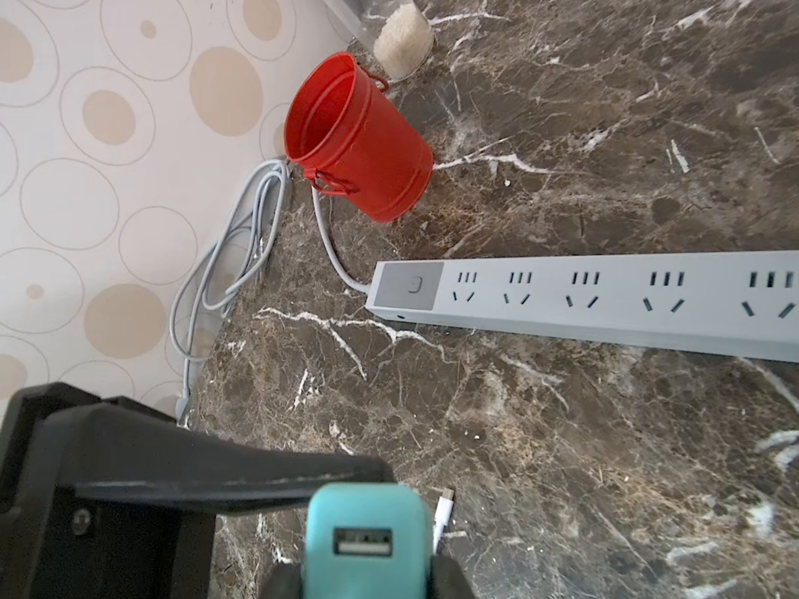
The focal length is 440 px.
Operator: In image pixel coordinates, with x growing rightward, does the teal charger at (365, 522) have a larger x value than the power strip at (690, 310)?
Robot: No
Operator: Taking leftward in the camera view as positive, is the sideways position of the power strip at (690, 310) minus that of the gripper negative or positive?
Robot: Negative
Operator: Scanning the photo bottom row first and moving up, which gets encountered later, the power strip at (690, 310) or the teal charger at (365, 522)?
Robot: The power strip
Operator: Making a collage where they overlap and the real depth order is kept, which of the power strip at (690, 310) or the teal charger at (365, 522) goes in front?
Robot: The teal charger
